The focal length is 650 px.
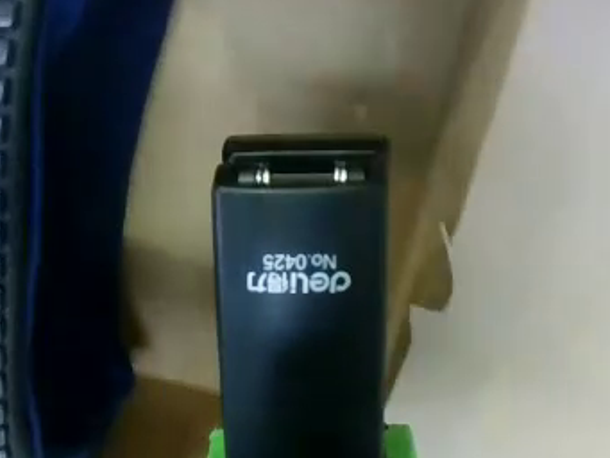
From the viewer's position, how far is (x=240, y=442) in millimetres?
103

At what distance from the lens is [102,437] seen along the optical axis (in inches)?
8.73

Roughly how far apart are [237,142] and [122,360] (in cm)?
16.0

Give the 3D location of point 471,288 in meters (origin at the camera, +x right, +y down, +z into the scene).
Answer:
(0.064, 0.022, 0.242)

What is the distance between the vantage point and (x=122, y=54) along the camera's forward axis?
0.169 m

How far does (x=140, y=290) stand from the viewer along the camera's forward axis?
25.6cm

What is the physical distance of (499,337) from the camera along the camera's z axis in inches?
9.77

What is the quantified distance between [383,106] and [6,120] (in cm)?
13.1

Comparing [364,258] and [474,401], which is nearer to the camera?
[364,258]

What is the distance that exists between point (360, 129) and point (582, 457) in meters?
0.184

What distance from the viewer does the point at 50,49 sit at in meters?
0.128

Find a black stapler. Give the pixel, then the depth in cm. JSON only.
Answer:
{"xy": [303, 330], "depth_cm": 10.0}

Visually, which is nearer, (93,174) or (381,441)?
(381,441)

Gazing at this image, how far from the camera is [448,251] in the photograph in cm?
15.6

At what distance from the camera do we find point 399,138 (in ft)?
0.725

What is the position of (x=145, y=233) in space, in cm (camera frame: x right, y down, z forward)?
(-6.2, 0.1, 24.6)

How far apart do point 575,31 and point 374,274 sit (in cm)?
14.9

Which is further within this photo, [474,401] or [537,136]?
[474,401]
